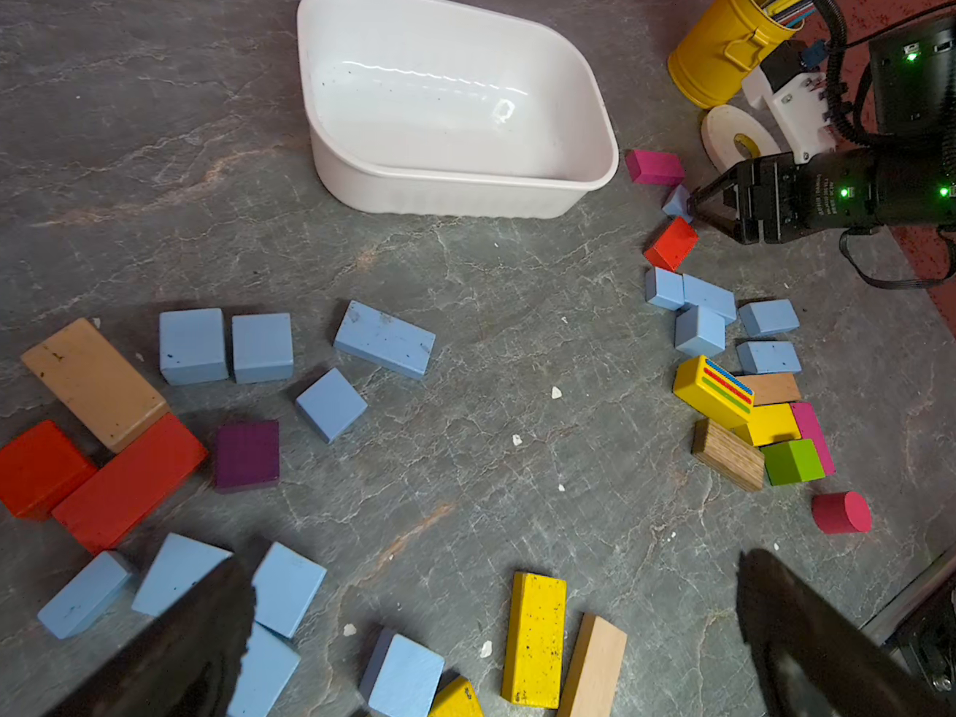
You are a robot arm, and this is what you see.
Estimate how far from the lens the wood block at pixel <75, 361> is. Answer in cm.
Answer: The range from the camera to the wood block at pixel <75, 361> is 23.8 centimeters.
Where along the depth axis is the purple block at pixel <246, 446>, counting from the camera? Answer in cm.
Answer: The camera sees the purple block at pixel <246, 446> at a depth of 25.3 centimeters.
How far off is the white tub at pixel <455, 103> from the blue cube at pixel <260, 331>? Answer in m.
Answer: A string stretched from the blue cube at pixel <260, 331> to the white tub at pixel <455, 103> would measure 0.263 meters.
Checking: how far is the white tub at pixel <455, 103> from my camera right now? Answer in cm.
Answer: From the lens, the white tub at pixel <455, 103> is about 44.3 centimeters away.
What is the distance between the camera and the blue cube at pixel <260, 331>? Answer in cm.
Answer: The range from the camera to the blue cube at pixel <260, 331> is 27.8 centimeters.
